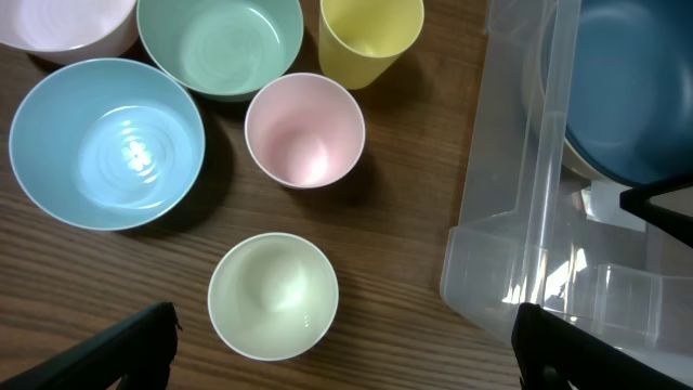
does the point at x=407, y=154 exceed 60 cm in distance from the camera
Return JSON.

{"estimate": false}

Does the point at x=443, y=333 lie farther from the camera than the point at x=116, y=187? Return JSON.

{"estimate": true}

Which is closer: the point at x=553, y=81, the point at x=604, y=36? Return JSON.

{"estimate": "point at x=553, y=81"}

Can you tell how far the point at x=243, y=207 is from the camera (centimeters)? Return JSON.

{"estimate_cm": 29.1}

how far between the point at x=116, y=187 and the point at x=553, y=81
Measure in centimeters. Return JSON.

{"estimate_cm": 31.8}

